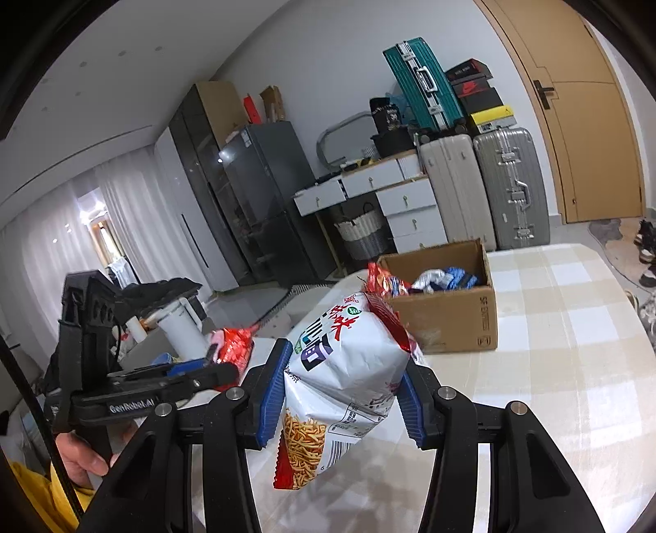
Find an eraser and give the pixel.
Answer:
no eraser in this image
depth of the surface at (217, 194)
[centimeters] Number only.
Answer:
228.7
